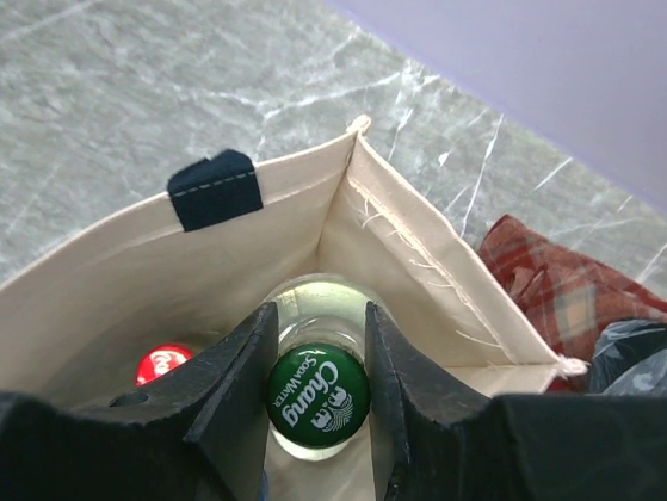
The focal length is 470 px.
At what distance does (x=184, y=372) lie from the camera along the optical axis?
85 millimetres

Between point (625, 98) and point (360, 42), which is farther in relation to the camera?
point (360, 42)

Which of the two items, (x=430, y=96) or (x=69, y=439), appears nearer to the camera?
(x=69, y=439)

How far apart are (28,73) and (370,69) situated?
35.4cm

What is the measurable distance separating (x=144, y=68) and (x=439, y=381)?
0.505 m

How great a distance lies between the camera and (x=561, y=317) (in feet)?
1.445

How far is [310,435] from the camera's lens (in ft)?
0.142

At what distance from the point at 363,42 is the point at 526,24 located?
0.584ft

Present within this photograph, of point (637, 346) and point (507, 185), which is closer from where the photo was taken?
point (637, 346)

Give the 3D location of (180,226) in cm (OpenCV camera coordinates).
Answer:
(-6.9, -1.1, 21.4)

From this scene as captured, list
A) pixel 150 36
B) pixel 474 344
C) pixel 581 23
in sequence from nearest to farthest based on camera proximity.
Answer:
1. pixel 474 344
2. pixel 581 23
3. pixel 150 36

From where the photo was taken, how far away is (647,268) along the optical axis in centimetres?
50.7

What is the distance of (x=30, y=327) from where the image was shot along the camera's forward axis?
0.672ft

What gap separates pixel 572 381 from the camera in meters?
0.436

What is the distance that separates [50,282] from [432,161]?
1.306 ft

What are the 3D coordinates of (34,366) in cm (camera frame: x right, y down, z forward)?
(-14.7, 5.7, 22.9)

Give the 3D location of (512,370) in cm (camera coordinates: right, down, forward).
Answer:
(8.2, 5.5, 21.4)

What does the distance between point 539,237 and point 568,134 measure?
134 mm

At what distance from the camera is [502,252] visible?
469mm

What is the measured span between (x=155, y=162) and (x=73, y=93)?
0.113 meters

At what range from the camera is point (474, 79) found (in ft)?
1.707

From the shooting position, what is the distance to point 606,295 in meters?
0.447

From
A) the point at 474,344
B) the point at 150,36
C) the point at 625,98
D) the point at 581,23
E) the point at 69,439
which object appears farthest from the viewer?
the point at 150,36
